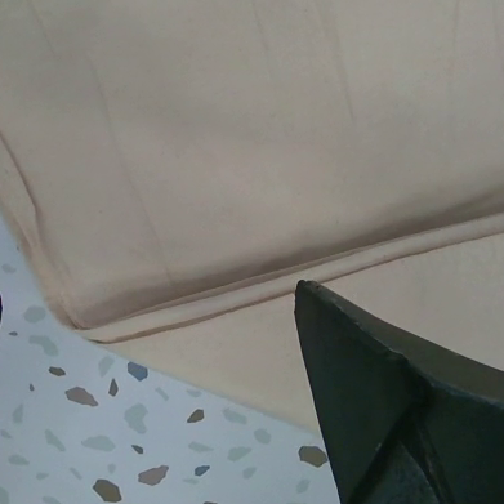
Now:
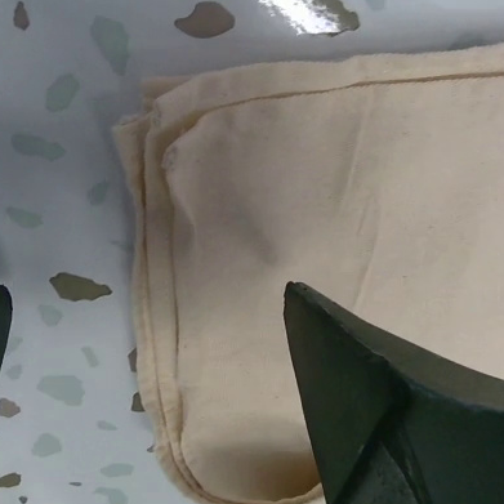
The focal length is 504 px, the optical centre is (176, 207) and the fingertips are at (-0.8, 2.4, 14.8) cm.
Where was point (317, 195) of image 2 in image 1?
[36, 47]
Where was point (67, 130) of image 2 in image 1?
out of view
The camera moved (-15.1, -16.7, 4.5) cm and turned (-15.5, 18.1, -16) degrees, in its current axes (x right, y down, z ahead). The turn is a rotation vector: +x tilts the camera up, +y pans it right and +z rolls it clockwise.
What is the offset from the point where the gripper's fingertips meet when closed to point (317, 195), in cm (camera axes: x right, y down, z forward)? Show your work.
Same point in image 1: (36, 47)
Lens distortion: small
Corrected for the turn = (36, 47) rotated by (15.5, -18.1, 16) degrees = (-106, -235)
Parallax in y = -235 - 195 = -430 px
Pixels from centre = -235 - 207 = -442 px
Depth = (focal length * move down - pixels from centre * move ahead) / parallax = (504 * (-16.7) - (-442) * 4.5) / (-430) = (-8416.8 - (-1989)) / (-430) = -6427.8 / (-430) = 14.9 cm
Right of the camera = (x - centre x) * depth / focal length = (317 - 176) * 14.9 / 504 = 4.2 cm
Down from the camera = (y - centre y) * depth / focal length = (195 - 207) * 14.9 / 504 = -0.4 cm
From the fingertips = (right, down, depth) - fingertips = (4.2, -0.4, 14.9) - (-0.8, 2.4, 14.8) = (5.0, -2.8, 0.1) cm
Between the fingers? no
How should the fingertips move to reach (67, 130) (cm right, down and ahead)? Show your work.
Same point in image 1: out of view, so can't triangulate
Estimated depth ≈ 13.3 cm
Right of the camera = (x - centre x) * depth / focal length = (67 - 176) * 13.3 / 504 = -2.9 cm
Down from the camera = (y - centre y) * depth / focal length = (130 - 207) * 13.3 / 504 = -2.0 cm
From the fingertips = (right, down, depth) - fingertips = (-2.9, -2.0, 13.3) - (-0.8, 2.4, 14.8) = (-2.1, -4.4, -1.5) cm
Between the fingers? no
